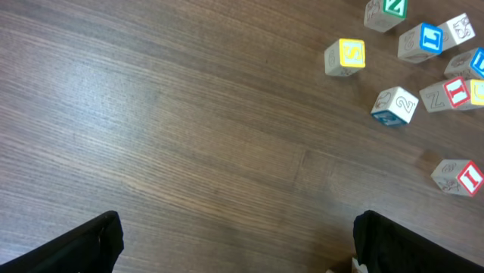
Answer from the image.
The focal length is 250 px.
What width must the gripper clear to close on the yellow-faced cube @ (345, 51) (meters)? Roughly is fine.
Looks like 0.04 meters.
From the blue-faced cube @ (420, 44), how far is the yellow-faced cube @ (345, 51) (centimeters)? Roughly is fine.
I'd say 10 centimeters.
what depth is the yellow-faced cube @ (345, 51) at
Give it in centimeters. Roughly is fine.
That's 25 centimeters.
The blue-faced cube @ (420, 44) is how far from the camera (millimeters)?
Maybe 272 millimeters.
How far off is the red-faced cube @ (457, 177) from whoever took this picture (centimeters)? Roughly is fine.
The depth is 27 centimeters.
